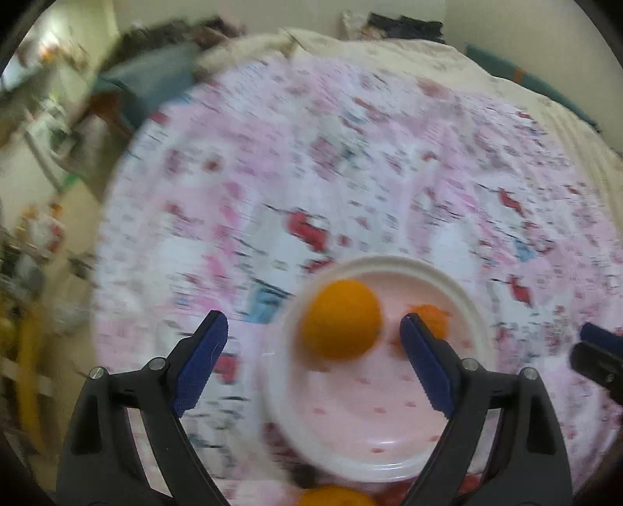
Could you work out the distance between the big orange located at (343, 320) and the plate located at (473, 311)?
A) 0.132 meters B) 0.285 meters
A)
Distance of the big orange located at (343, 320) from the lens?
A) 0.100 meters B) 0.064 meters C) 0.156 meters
C)
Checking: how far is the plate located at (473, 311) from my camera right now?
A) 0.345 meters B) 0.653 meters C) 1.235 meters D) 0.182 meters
D)
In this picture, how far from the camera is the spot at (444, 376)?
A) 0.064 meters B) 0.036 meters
A)
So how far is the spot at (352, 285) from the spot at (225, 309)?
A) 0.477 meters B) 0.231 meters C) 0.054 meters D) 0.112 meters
D)
